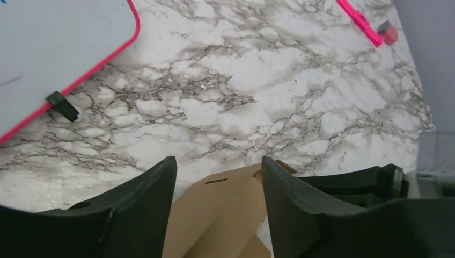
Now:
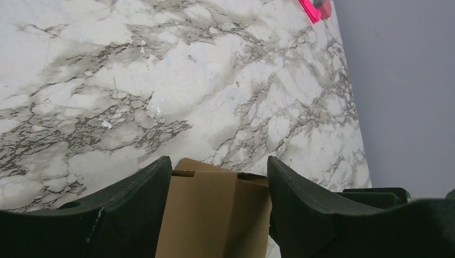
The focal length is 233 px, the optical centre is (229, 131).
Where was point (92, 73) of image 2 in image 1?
[200, 58]
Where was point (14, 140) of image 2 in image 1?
[160, 83]
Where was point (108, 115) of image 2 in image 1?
[205, 81]
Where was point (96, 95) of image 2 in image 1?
[200, 69]
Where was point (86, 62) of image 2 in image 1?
[198, 52]
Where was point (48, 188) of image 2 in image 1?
[169, 111]
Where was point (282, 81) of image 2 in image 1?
[339, 87]
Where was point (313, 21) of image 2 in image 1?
[376, 45]
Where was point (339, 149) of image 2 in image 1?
[410, 164]
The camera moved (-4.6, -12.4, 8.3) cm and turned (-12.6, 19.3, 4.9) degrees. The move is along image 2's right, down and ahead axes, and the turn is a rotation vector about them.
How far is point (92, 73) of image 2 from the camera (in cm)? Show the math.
In image 1: (200, 58)
Lens distortion: small
Corrected for the turn = (200, 58) rotated by (12.6, -19.3, -4.9) degrees = (94, -10)
Shift in y = -10 - 73 = -83 px
Pixels from centre = -10 - 131 = -141 px
Depth = (focal length * move down - pixels from centre * move ahead) / shift = (233 * (-12.4) - (-141) * 8.3) / (-83) = (-2889.2 - (-1170.3)) / (-83) = -1718.9 / (-83) = 20.7 cm
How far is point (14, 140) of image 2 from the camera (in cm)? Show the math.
In image 1: (160, 83)
Lens distortion: small
Corrected for the turn = (160, 83) rotated by (12.6, -19.3, -4.9) degrees = (42, 22)
Shift in y = 22 - 140 = -118 px
Pixels from centre = 22 - 131 = -109 px
Depth = (focal length * move down - pixels from centre * move ahead) / shift = (233 * (-12.4) - (-109) * 8.3) / (-118) = (-2889.2 - (-904.7)) / (-118) = -1984.5 / (-118) = 16.8 cm
